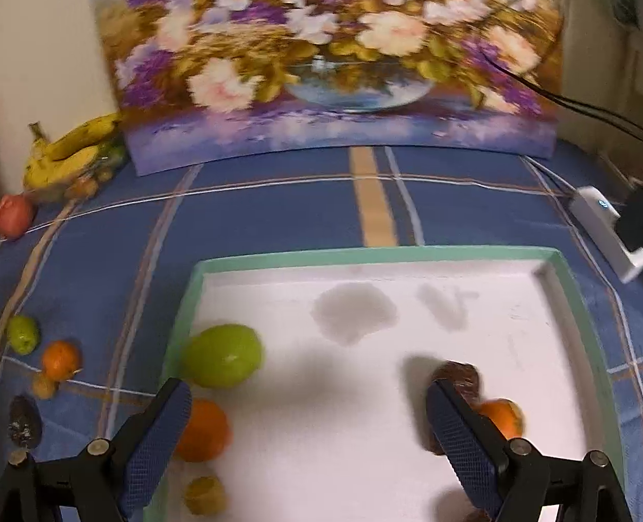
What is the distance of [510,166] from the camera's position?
13.25 inches

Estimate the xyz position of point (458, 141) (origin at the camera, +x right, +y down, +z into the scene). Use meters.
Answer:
(0.173, -0.155, 0.353)

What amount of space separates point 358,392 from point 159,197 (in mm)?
307

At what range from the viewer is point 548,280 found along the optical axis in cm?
21.7

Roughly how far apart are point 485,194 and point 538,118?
172mm

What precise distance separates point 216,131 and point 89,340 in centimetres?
27.6

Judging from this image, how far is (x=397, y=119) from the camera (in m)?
0.343

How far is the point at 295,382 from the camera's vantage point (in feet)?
0.614

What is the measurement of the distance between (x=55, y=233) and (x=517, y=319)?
54.0cm

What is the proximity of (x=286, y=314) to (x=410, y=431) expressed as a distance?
0.116 metres

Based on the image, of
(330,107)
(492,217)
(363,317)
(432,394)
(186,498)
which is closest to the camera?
(432,394)

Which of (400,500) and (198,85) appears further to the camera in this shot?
(198,85)

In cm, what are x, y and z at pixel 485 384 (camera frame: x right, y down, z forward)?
(10.9, 7.8, 17.5)

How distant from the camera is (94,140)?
34.6 cm

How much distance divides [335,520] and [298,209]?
0.821 ft

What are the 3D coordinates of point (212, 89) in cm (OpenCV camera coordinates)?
(-12.4, -20.7, 32.0)

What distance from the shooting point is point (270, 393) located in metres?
0.184

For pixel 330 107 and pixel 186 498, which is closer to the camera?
pixel 186 498

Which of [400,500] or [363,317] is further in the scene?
[363,317]

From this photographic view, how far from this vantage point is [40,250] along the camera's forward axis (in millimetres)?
308

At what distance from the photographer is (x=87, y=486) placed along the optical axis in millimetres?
42

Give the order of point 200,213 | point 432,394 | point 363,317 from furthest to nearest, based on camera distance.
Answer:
point 200,213, point 363,317, point 432,394

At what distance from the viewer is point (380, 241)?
9.91 inches
